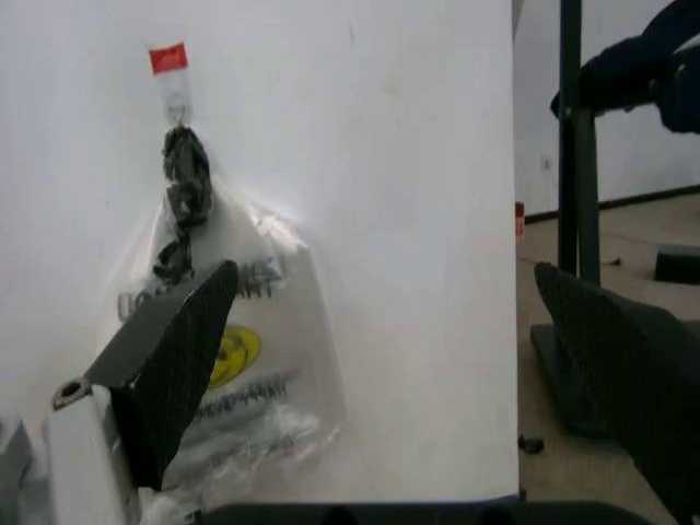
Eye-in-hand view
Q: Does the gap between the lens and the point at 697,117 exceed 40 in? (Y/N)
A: N
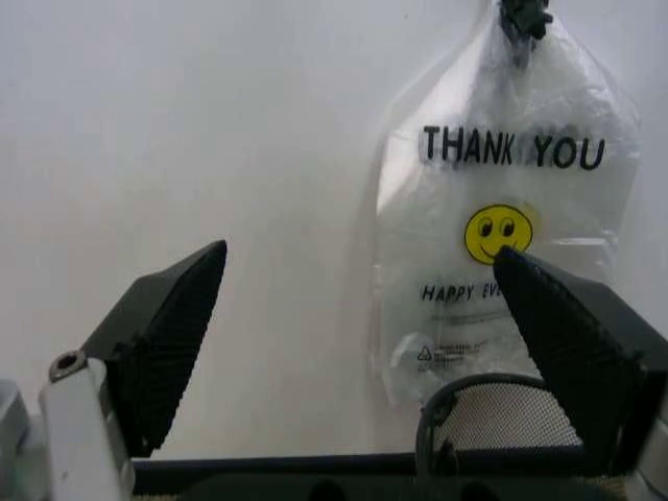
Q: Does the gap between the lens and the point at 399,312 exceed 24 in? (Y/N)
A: N
